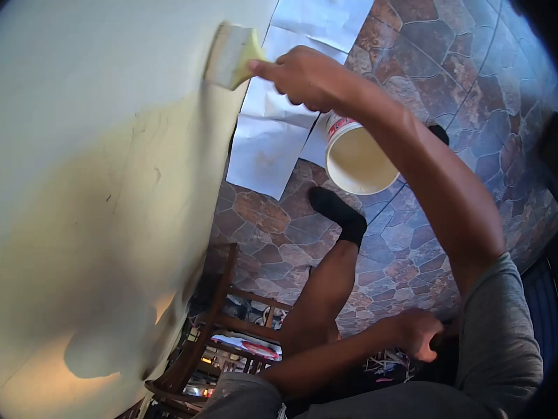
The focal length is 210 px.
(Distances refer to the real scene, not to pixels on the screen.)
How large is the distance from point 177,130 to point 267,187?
1.648ft

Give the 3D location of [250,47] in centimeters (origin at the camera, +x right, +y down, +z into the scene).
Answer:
(-3.0, -20.3, 21.0)

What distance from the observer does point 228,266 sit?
0.940 metres

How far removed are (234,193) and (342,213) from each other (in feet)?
1.373

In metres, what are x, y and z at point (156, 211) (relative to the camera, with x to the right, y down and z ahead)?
(-0.211, 0.004, 0.329)

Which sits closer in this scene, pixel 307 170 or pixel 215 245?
pixel 307 170

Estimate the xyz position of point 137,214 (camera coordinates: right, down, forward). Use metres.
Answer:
(-0.206, 0.007, 0.264)

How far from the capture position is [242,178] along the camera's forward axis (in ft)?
2.486

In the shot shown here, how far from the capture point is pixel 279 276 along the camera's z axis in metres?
1.191

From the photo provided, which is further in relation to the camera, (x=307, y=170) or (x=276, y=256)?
(x=276, y=256)

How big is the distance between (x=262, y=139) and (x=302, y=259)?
0.639 m

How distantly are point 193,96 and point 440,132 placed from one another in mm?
667

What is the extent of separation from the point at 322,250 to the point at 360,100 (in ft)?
2.775

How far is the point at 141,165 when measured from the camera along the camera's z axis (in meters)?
0.225

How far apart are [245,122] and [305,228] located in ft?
1.629

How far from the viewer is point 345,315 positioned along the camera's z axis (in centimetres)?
146.7

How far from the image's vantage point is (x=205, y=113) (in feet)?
1.146

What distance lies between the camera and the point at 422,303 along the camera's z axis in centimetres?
118.6

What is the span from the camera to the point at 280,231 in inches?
36.16

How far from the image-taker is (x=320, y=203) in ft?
2.394
